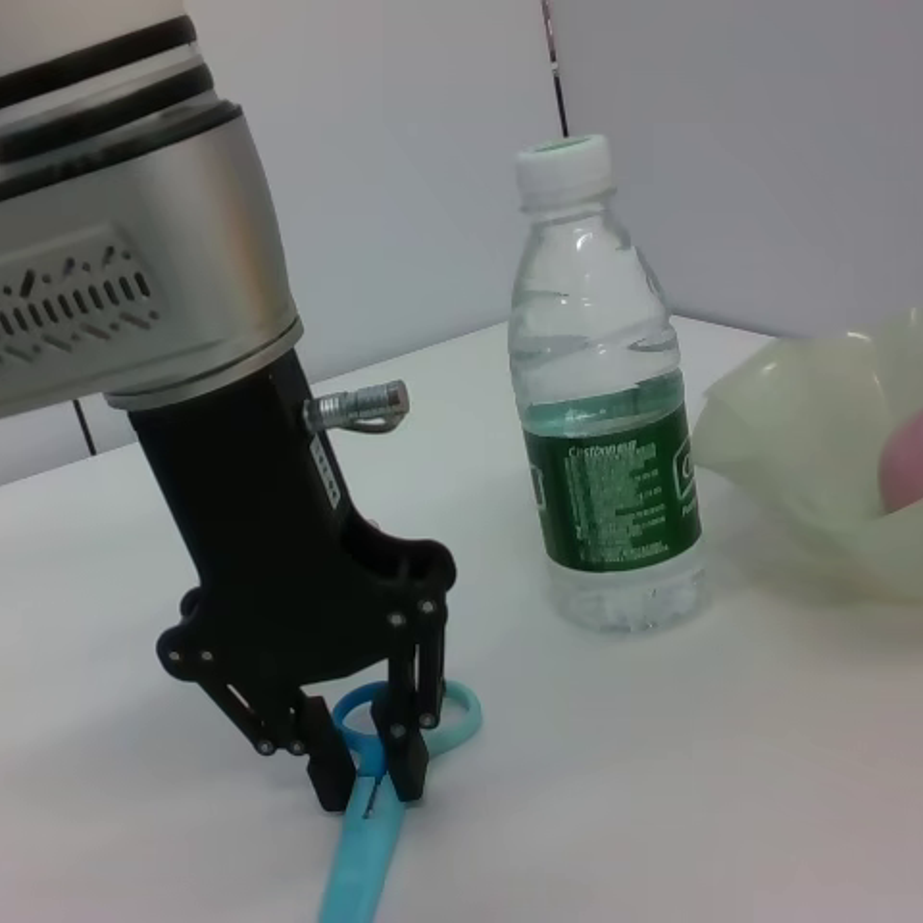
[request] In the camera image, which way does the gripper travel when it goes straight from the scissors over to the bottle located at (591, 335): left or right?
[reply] Right
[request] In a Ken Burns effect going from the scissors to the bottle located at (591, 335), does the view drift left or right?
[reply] Right
